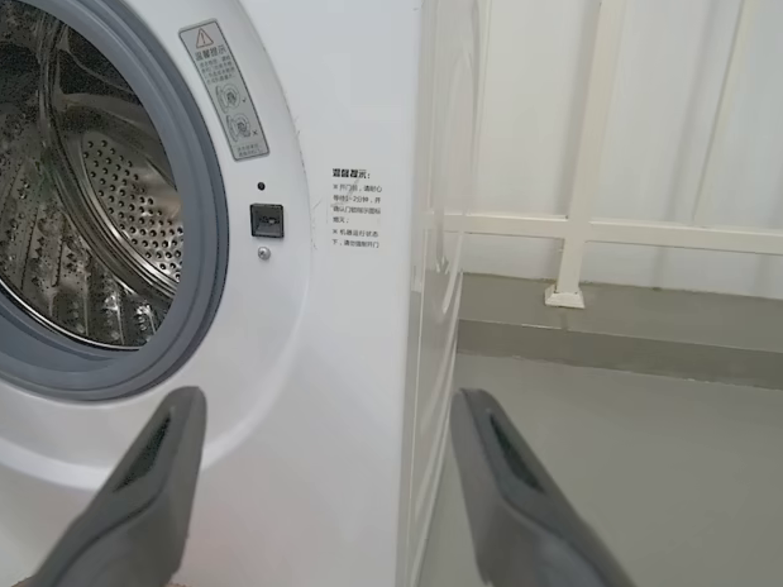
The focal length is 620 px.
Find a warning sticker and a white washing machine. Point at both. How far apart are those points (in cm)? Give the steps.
Warning sticker: at (205, 42), depth ≈ 37.2 cm
White washing machine: at (149, 36), depth ≈ 38.5 cm
Offset across the image ≈ 3.8 cm
Depth offset = 38.5 − 37.2 = 1.3 cm
Straight-line distance = √(offset across the image² + depth offset²) = √(3.8² + 1.3²) = 4.0 cm
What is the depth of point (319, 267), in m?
0.39
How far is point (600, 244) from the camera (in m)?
1.24
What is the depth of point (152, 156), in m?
0.76
